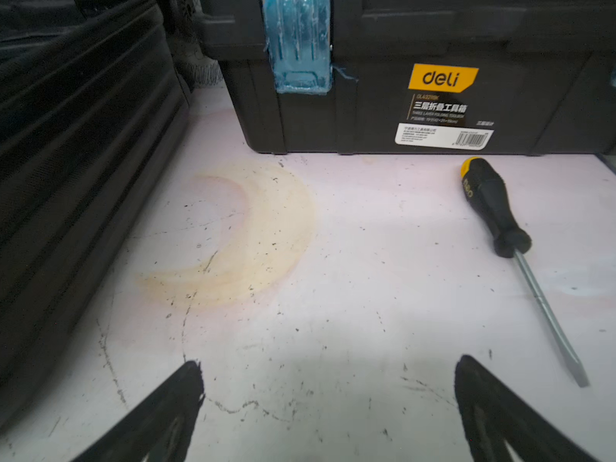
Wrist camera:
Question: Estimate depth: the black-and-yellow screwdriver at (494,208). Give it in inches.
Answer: ~7.2 inches

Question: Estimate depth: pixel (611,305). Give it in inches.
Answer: ~6.0 inches

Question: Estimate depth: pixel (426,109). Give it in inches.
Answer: ~8.3 inches

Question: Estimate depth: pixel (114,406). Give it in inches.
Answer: ~5.6 inches

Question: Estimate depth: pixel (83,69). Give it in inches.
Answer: ~6.8 inches

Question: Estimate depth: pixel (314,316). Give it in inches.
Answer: ~6.4 inches

